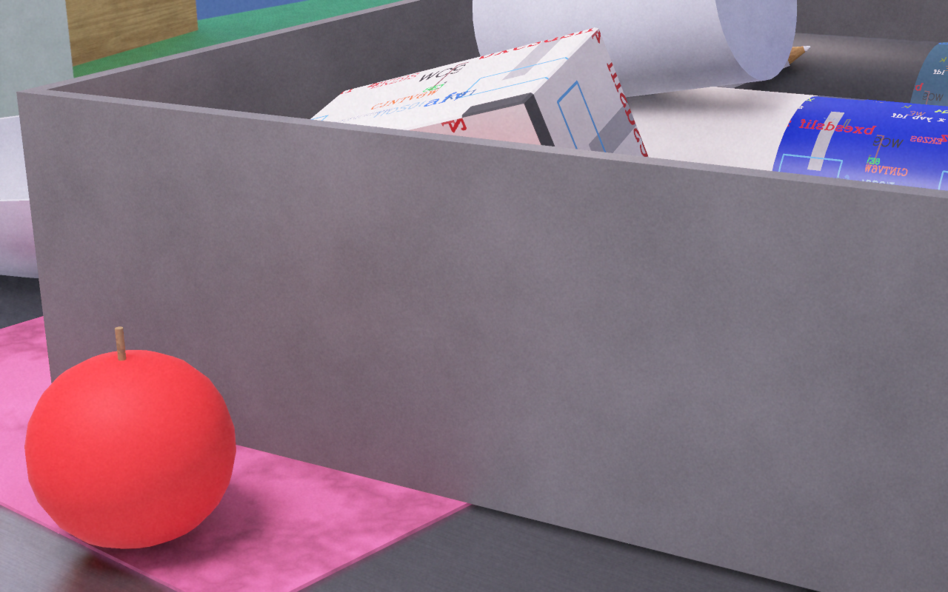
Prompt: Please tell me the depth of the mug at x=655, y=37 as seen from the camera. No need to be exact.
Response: Approximately 656 millimetres.

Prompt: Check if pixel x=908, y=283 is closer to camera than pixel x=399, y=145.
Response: Yes.

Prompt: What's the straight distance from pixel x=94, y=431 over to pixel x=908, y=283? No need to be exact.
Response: Approximately 234 millimetres.

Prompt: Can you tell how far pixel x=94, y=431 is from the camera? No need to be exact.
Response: Approximately 483 millimetres.

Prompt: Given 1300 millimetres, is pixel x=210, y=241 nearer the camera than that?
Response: Yes.

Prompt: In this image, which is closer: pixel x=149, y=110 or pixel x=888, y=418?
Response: Pixel x=888, y=418.

